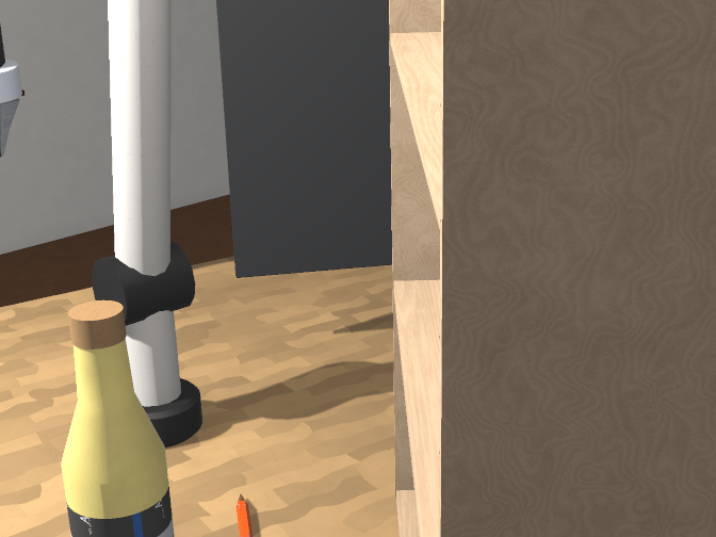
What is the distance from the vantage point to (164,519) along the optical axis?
0.590m

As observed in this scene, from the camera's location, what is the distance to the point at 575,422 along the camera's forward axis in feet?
0.952

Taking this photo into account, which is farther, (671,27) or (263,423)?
(263,423)

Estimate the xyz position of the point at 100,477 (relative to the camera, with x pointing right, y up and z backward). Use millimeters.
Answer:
(-144, -117, -558)

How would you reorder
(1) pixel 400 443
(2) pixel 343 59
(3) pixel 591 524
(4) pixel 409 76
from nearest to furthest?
1. (3) pixel 591 524
2. (4) pixel 409 76
3. (1) pixel 400 443
4. (2) pixel 343 59

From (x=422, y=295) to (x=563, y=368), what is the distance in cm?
40.9

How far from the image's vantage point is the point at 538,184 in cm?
26.5

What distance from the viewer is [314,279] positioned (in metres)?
1.246

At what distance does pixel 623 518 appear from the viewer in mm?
301

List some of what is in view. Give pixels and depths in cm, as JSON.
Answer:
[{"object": "bottle", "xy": [111, 437], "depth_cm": 55.8}]

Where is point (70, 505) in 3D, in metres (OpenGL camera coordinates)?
(-0.166, -0.137, -0.575)

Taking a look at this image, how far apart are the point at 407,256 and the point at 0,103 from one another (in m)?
0.526

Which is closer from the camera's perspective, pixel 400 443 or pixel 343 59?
pixel 400 443

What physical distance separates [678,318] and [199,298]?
957 mm

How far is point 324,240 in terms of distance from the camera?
3.283 feet

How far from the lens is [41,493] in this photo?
80.1 centimetres

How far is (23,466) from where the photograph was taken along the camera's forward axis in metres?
0.842

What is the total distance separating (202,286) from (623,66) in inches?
39.99
